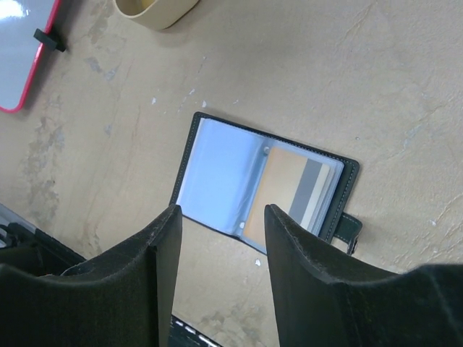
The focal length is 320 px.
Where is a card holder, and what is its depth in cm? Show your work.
Position in the image: (248, 169)
Endpoints: (180, 166), (358, 221)
Size in the image = sqrt((358 - 180)^2 + (221 - 166)^2) = 186 px
Real size ≈ 16.9 cm
Distance from the camera = focal length * real size / size in the image = 320 * 16.9 / 186 = 29.1 cm
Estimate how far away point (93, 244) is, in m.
0.42
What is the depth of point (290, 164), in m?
0.26
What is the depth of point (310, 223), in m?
0.25
